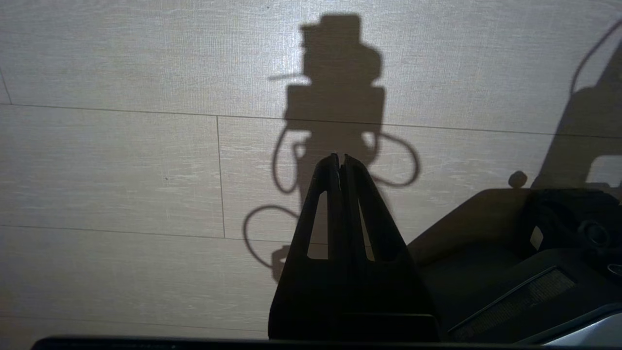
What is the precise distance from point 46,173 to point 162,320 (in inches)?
12.51

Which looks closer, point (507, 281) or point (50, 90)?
point (507, 281)

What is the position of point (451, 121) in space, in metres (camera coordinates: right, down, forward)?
(0.193, -0.080, 0.427)

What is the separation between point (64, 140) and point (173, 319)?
356 mm

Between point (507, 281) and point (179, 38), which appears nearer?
point (507, 281)

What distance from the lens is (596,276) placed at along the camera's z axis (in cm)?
26.3

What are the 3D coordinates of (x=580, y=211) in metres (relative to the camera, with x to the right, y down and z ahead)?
(0.318, 0.037, 0.363)

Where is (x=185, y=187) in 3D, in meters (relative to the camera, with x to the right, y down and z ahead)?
(-0.188, 0.011, 0.473)

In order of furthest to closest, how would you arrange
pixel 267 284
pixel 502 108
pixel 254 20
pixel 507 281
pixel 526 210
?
1. pixel 267 284
2. pixel 526 210
3. pixel 502 108
4. pixel 254 20
5. pixel 507 281

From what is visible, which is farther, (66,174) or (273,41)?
(66,174)

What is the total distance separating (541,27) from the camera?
380 mm

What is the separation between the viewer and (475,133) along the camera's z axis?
43.2cm

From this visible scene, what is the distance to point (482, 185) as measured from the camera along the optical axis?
46.1 cm

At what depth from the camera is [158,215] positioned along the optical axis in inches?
19.44

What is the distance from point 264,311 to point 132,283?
0.778ft

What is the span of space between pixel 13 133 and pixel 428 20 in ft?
1.946

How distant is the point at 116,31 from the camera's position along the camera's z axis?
1.294 feet

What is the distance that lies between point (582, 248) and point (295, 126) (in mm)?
344

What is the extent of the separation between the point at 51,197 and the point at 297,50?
17.61 inches

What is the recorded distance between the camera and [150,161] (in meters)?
0.459

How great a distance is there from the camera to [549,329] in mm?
250

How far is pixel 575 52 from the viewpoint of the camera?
1.280 feet

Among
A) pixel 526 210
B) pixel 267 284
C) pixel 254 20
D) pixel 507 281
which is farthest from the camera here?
pixel 267 284
